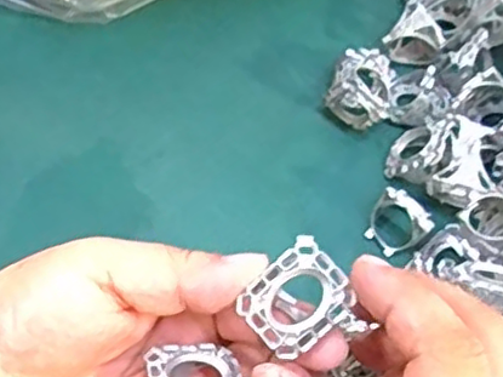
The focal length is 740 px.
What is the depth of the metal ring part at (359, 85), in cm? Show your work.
Edge pixels: (360, 49), (360, 131)
Physical size ≈ 3.8 cm
Size in the image = 131 - 49 = 82 px
Depth = focal length * physical size / size in the image = 740 * 3.8 / 82 = 34.3 cm
